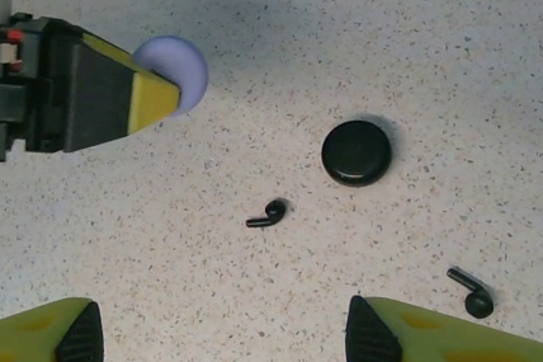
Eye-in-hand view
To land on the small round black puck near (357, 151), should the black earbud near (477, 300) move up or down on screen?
up

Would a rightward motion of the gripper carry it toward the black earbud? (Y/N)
Y

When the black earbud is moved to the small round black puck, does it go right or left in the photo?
left

